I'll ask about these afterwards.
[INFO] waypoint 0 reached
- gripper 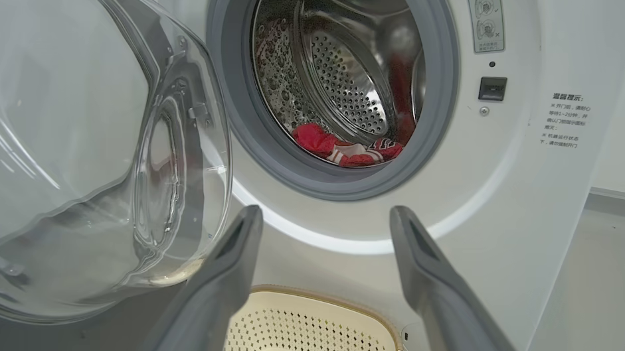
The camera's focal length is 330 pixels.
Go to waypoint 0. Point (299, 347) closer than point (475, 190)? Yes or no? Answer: no
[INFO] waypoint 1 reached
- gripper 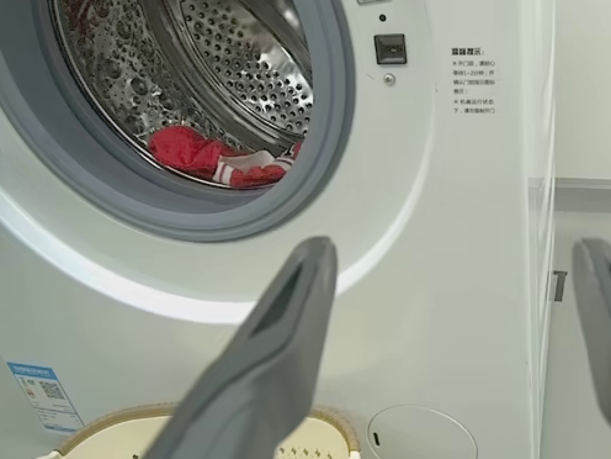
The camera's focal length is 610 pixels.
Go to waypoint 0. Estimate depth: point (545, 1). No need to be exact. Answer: about 222 mm
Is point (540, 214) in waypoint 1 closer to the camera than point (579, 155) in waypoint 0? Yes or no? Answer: no
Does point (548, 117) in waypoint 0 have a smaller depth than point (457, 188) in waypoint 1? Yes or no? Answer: yes
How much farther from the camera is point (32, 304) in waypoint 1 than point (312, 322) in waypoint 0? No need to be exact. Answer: 132 mm
